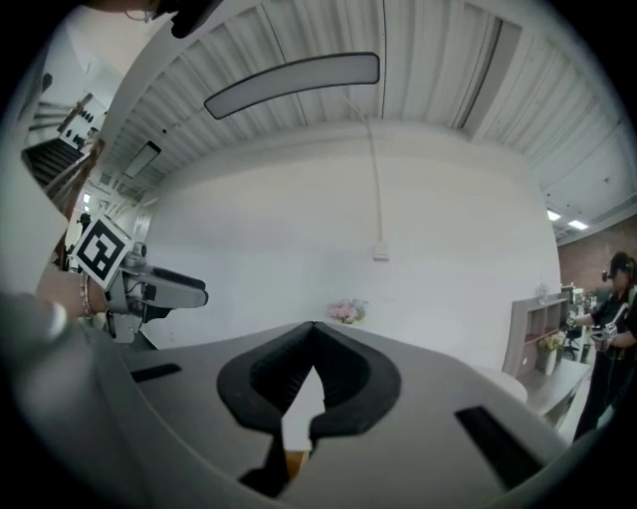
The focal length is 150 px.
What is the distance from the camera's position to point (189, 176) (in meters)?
1.508

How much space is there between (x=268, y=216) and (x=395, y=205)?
858mm

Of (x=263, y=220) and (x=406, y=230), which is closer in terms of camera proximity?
(x=406, y=230)

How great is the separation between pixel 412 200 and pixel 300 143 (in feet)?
3.378

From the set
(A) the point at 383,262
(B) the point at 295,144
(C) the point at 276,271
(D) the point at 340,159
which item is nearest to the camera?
(A) the point at 383,262

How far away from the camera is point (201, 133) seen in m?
1.203

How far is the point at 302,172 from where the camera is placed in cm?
106.5

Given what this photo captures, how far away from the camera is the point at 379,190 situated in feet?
2.951

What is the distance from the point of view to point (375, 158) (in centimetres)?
96.0

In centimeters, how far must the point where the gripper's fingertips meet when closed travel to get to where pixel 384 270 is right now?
78.2

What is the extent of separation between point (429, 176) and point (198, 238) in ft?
6.362

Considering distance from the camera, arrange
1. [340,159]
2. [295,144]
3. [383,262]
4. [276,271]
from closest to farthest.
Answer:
[383,262] < [276,271] < [340,159] < [295,144]

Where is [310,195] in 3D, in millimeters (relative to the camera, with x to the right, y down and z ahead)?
(-50, -385, 998)

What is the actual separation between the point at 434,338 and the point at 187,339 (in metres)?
1.822

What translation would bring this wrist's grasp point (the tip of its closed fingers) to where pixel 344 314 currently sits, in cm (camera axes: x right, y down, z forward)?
(12.7, 22.6, 51.8)

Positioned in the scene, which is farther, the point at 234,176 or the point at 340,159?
the point at 234,176

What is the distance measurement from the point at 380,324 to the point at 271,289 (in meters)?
0.670

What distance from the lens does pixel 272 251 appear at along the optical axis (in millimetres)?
962

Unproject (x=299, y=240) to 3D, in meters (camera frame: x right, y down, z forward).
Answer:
(-0.115, -0.070, 0.938)

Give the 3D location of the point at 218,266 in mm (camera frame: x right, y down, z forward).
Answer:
(-762, 122, 1036)

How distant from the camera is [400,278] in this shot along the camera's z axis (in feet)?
2.491

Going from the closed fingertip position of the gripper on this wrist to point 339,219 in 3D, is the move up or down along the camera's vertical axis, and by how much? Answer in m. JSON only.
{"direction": "up", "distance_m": 0.251}

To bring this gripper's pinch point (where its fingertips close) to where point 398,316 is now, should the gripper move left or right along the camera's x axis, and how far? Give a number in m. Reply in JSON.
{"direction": "right", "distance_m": 0.444}

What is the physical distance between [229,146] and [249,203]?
1.064m

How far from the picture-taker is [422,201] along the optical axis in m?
0.821

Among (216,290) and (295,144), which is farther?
(295,144)

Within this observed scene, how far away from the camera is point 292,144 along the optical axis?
117.4 centimetres
